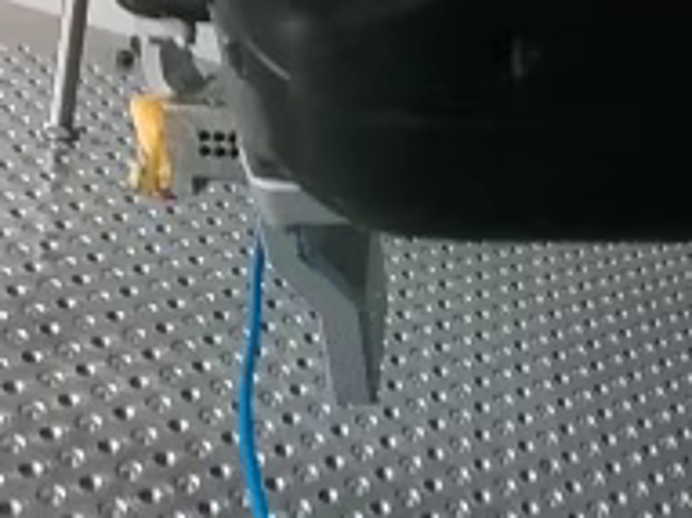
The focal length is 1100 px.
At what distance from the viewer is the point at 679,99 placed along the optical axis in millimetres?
82

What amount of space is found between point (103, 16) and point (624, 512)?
0.486 metres

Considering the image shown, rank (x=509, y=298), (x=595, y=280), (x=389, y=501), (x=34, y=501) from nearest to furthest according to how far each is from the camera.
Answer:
(x=34, y=501) < (x=389, y=501) < (x=509, y=298) < (x=595, y=280)

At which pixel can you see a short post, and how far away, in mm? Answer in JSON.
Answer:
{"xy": [63, 56], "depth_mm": 578}

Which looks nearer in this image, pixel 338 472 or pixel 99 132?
pixel 338 472

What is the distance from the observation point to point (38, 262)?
1.626ft

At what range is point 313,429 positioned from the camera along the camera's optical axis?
0.440 meters

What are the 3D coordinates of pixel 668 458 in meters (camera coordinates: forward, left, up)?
(0.478, -0.144, -0.089)

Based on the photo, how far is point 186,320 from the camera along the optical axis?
1.601 feet

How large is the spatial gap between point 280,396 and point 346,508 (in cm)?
6.7

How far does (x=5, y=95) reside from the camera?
0.626 metres

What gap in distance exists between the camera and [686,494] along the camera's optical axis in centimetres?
45.9

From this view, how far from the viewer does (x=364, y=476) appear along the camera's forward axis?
422 mm

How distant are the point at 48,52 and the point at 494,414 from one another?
37.2 centimetres

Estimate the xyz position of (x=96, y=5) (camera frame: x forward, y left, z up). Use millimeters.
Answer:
(737, 157, 161)

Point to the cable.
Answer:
(255, 461)

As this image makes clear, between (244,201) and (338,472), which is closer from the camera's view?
(338,472)

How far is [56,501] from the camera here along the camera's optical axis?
381mm

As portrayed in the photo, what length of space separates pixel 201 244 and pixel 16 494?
7.51 inches
